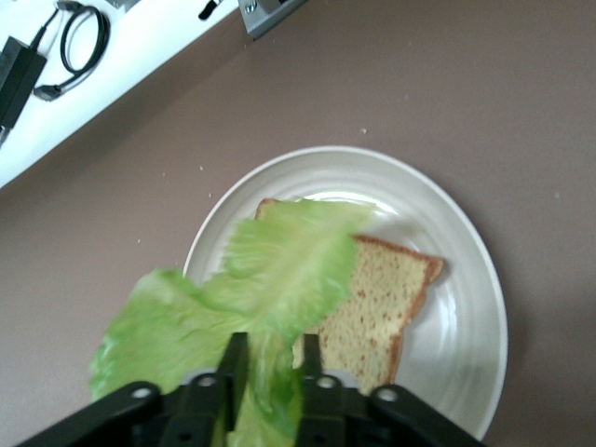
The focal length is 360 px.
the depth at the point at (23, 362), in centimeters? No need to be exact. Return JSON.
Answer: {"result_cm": 38}
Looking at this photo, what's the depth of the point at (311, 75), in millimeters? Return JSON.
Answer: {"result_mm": 269}
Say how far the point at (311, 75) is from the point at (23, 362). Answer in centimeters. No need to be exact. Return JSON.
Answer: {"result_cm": 41}
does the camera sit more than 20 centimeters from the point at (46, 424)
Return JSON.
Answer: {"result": true}
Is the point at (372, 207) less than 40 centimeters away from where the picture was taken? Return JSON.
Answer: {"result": true}
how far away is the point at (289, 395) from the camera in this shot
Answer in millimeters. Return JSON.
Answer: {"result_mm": 135}
